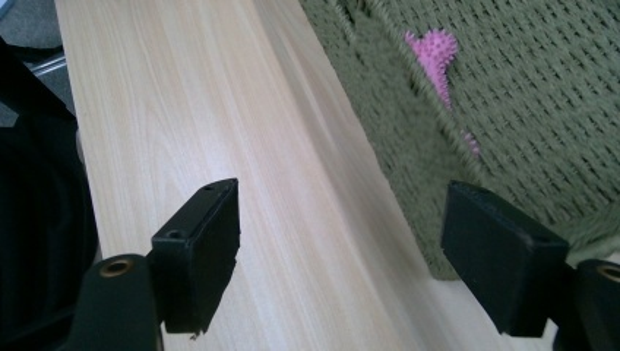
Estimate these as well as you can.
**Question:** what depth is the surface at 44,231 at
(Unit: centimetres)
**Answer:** The surface at 44,231 has a depth from the camera of 31.8 cm.

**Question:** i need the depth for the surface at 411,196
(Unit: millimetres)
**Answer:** The surface at 411,196 is at a depth of 205 mm.

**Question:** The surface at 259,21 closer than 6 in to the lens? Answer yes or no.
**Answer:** no

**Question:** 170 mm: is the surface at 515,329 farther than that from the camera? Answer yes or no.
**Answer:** no

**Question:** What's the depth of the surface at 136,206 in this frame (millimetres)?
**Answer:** Measured from the camera, the surface at 136,206 is 267 mm away.

